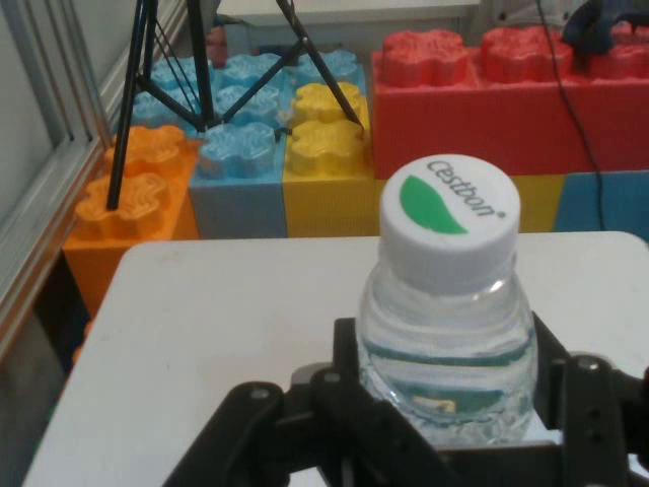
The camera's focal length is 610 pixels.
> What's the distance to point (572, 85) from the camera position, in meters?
roughly 0.885 m
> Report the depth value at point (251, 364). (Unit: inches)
roughly 22.9 in
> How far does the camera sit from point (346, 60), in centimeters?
roughly 125.6 cm
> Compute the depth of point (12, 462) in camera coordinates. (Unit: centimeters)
roughly 91.4 cm
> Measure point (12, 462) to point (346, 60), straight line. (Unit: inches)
roughly 36.5 in
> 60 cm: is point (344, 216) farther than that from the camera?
yes
